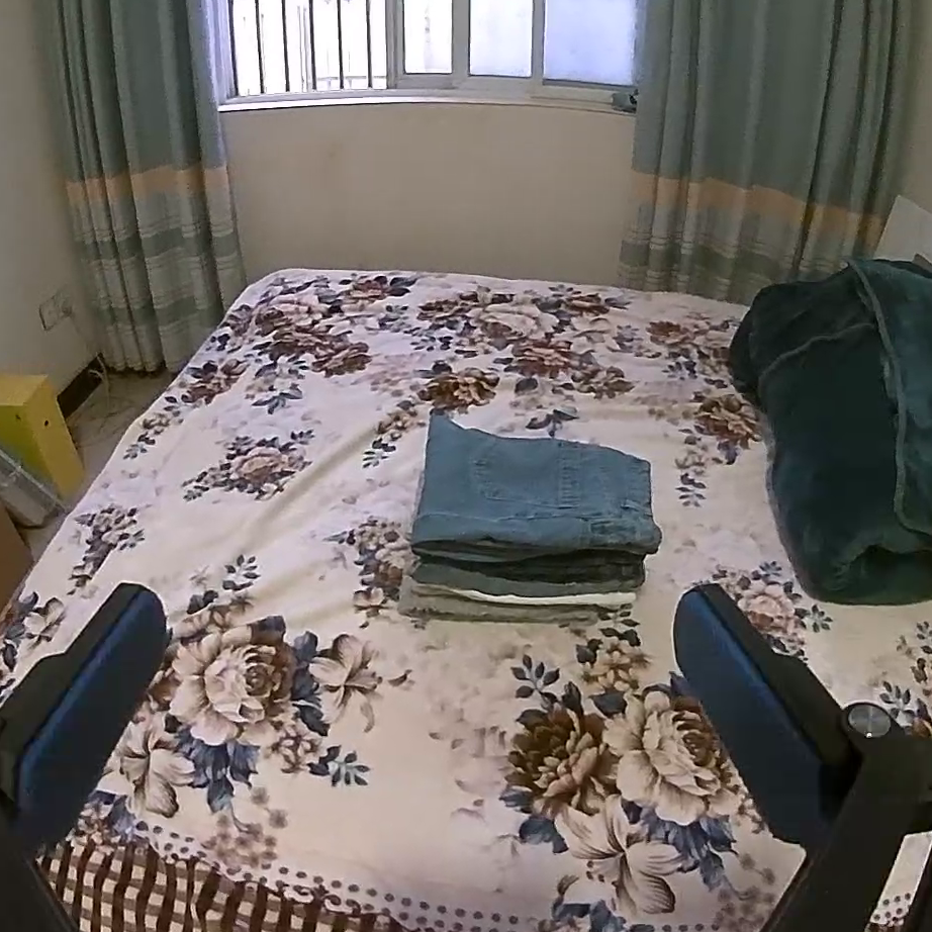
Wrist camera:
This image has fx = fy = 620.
For the dark teal garment at (515, 516), the width is 30.5 centimeters.
For the dark teal garment at (515, 516) versus the patterned cover at (391, 822), the deeper object is the dark teal garment.
The dark teal garment at (515, 516) and the patterned cover at (391, 822) sit about 39.5 centimeters from each other.
